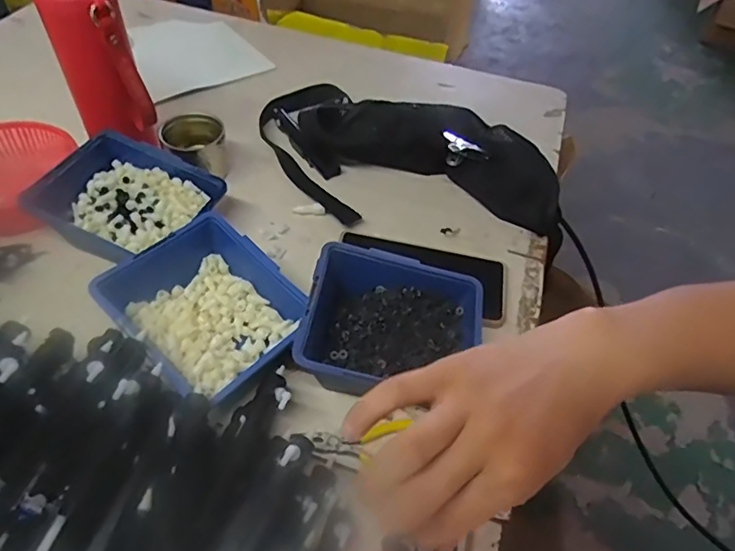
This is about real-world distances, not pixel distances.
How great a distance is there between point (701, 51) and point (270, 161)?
7.496ft

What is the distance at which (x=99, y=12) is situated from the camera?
43.9cm

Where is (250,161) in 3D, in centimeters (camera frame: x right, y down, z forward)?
(-13.2, -12.8, 58.3)

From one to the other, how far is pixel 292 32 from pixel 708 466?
121.9cm

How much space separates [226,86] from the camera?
66.0cm

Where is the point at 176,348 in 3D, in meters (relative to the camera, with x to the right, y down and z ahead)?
(-0.148, 0.057, 0.401)

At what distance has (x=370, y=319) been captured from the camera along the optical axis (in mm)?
430

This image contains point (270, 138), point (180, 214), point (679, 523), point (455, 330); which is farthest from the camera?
point (679, 523)

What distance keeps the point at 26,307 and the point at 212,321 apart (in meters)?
0.161

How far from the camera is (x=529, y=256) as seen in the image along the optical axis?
0.527 m

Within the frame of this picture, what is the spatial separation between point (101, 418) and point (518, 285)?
1.202 feet

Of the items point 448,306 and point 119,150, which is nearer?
point 448,306

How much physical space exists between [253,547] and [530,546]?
94.3 cm

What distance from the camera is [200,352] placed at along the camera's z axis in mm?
407

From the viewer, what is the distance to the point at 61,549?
294mm

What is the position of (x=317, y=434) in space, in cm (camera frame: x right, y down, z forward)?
(-3.8, 12.0, 39.2)

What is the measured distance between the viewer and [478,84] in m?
0.722

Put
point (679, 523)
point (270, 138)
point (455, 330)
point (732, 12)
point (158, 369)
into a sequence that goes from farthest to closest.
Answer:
point (732, 12) → point (679, 523) → point (270, 138) → point (455, 330) → point (158, 369)

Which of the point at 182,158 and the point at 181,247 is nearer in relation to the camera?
the point at 181,247

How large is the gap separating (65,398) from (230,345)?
0.126 m

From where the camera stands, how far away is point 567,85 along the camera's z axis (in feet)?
6.567

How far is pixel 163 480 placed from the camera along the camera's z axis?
0.322 metres

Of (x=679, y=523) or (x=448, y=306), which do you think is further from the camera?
(x=679, y=523)
